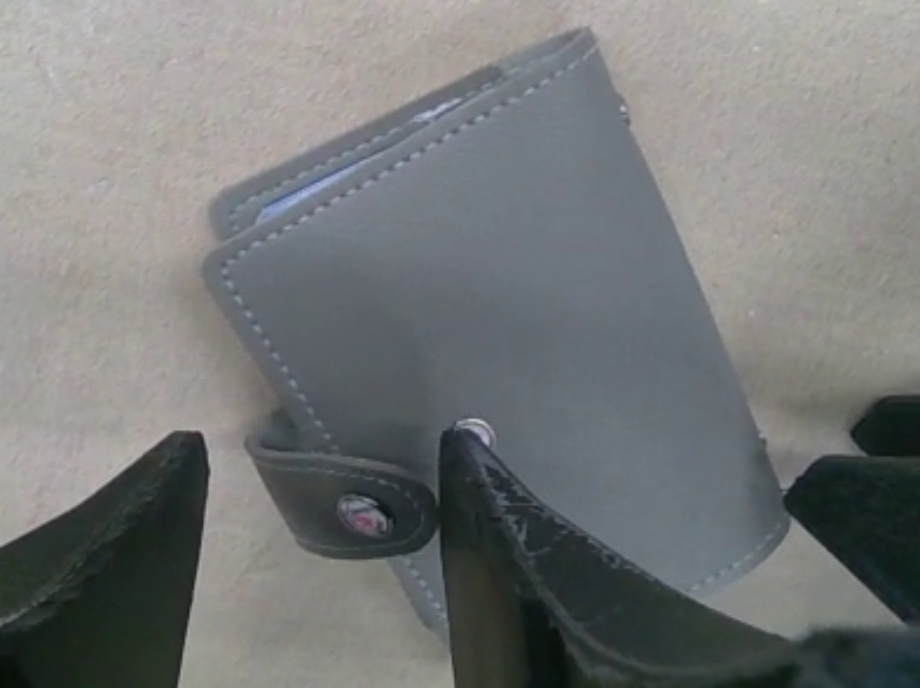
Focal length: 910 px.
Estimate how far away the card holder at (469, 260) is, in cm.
16.5
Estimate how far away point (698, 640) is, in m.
0.068
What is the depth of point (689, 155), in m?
0.172
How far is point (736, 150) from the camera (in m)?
0.172
